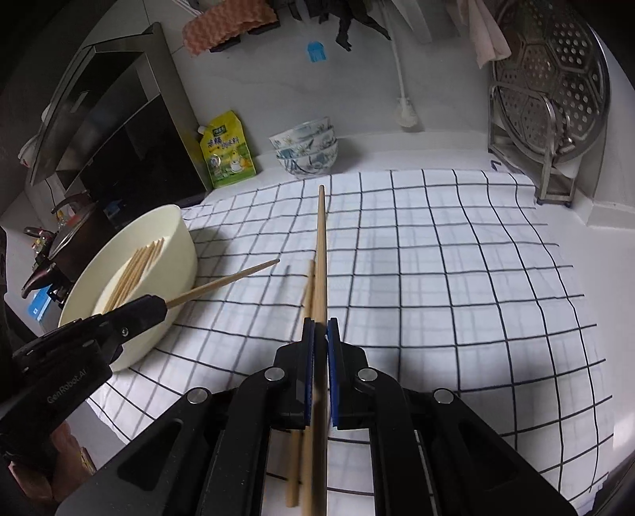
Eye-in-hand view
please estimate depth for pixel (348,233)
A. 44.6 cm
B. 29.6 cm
B. 29.6 cm
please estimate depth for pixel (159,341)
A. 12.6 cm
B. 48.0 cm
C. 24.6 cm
C. 24.6 cm
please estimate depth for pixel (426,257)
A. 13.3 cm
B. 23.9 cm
B. 23.9 cm
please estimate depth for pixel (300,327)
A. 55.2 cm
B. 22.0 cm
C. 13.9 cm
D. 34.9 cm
B. 22.0 cm
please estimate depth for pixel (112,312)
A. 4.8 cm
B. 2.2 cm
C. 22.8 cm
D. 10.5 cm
D. 10.5 cm
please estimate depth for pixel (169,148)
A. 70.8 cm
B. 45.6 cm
B. 45.6 cm
